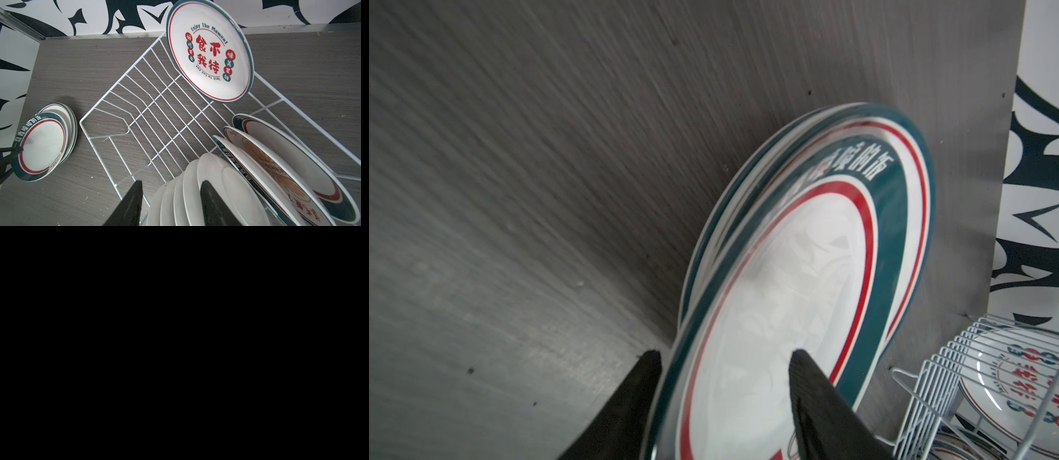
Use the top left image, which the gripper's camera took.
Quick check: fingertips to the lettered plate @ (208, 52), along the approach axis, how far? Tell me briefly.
That'd be 0.190 meters.
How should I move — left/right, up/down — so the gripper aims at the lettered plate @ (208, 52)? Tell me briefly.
Just 0.062 meters right and 0.078 meters up.
